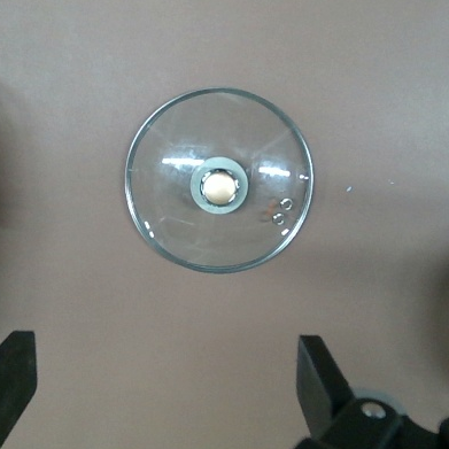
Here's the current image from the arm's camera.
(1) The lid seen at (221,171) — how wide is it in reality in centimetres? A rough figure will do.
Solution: 24 cm.
